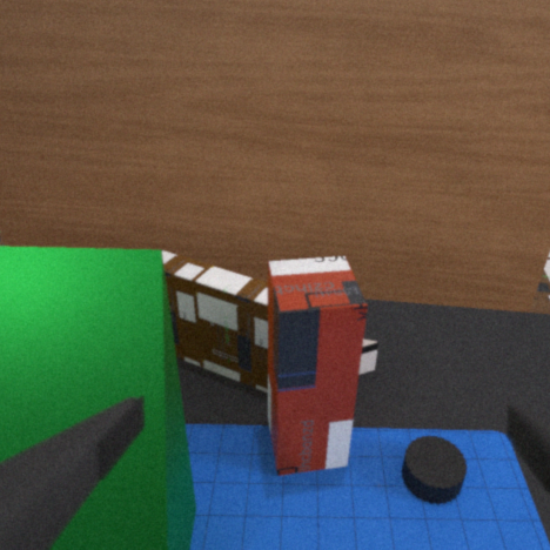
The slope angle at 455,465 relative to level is 0 degrees.
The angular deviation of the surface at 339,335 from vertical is 0 degrees.
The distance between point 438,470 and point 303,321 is 149 mm.
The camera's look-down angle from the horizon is 34 degrees.
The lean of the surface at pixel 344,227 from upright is 0 degrees.
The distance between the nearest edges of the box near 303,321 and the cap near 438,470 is 38 mm.
